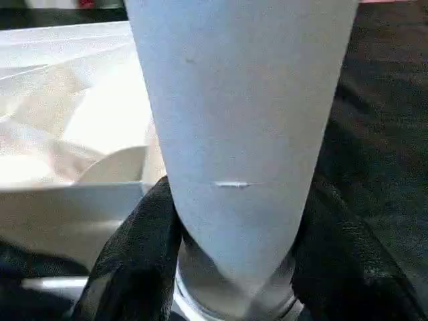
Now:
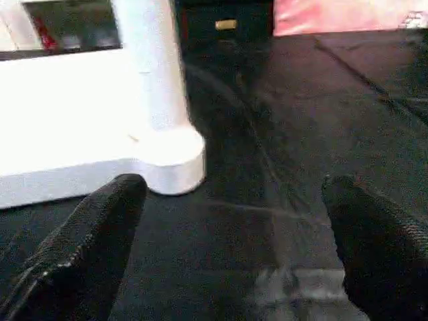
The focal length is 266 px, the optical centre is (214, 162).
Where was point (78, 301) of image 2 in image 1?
on the gripper
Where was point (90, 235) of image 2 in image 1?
on the gripper
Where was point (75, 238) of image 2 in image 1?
on the gripper
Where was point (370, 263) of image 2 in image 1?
on the gripper
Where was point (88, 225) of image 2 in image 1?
on the gripper
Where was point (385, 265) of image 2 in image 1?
on the gripper
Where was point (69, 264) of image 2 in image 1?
on the gripper
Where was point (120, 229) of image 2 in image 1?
on the gripper
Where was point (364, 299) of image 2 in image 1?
on the gripper
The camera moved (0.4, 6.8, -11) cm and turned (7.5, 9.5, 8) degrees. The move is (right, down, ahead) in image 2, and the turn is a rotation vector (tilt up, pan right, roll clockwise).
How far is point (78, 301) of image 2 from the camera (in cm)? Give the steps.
In image 1: it moves with the camera, so can't triangulate
Estimated depth ≈ 6.4 cm
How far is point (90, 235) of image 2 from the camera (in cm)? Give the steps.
In image 1: it moves with the camera, so can't triangulate
Estimated depth ≈ 6.8 cm
